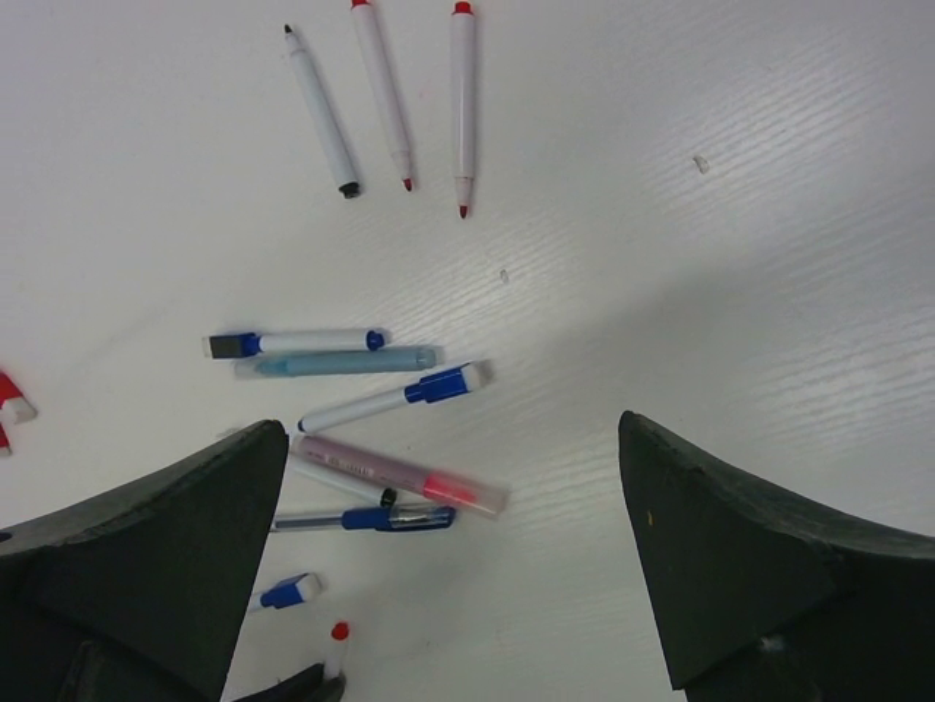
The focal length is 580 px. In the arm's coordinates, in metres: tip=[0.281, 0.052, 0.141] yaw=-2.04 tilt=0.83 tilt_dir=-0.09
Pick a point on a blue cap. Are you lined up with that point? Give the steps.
Blue cap: pixel (440, 386)
Going straight down, the gripper lands at: (559, 366)
Offset right in the image ≈ -0.053 m
Offset up in the image ≈ -0.010 m
Image right, in the arm's axes = (cos(yaw), sin(yaw)) = (cos(-2.04), sin(-2.04)) = (-0.452, -0.892)
Image up, in the arm's axes = (-sin(yaw), cos(yaw)) = (0.892, -0.452)
Move = offset right × image right + offset up × image up = -0.053 × (-0.452, -0.892) + (-0.010) × (0.892, -0.452) = (0.015, 0.052) m
Goal = tip + move = (0.281, 0.052) + (0.015, 0.052) = (0.296, 0.104) m
Length of the move = √(0.015² + 0.052²) = 0.054 m
Lined up (within 0.02 m)? 0.054 ≥ 0.02, so no
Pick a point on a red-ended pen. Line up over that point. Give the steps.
Red-ended pen: pixel (465, 69)
Going straight down, the gripper lands at: (559, 366)
Offset right in the image ≈ -0.041 m
Offset up in the image ≈ 0.129 m
Image right, in the arm's axes = (cos(yaw), sin(yaw)) = (cos(-2.04), sin(-2.04)) = (-0.452, -0.892)
Image up, in the arm's axes = (-sin(yaw), cos(yaw)) = (0.892, -0.452)
Move = offset right × image right + offset up × image up = -0.041 × (-0.452, -0.892) + 0.129 × (0.892, -0.452) = (0.134, -0.022) m
Goal = tip + move = (0.281, 0.052) + (0.134, -0.022) = (0.415, 0.030) m
Length of the move = √(0.134² + (-0.022)²) = 0.136 m
Lined up before the move (within 0.02 m)? 0.136 ≥ 0.02, so no
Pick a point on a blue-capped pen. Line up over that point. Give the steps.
Blue-capped pen: pixel (424, 518)
Going straight down, the gripper lands at: (559, 366)
Offset right in the image ≈ -0.067 m
Offset up in the image ≈ -0.079 m
Image right, in the arm's axes = (cos(yaw), sin(yaw)) = (cos(-2.04), sin(-2.04)) = (-0.452, -0.892)
Image up, in the arm's axes = (-sin(yaw), cos(yaw)) = (0.892, -0.452)
Move = offset right × image right + offset up × image up = -0.067 × (-0.452, -0.892) + (-0.079) × (0.892, -0.452) = (-0.040, 0.095) m
Goal = tip + move = (0.281, 0.052) + (-0.040, 0.095) = (0.241, 0.147) m
Length of the move = √((-0.040)² + 0.095²) = 0.103 m
Lined up before the move (within 0.02 m)? 0.103 ≥ 0.02, so no
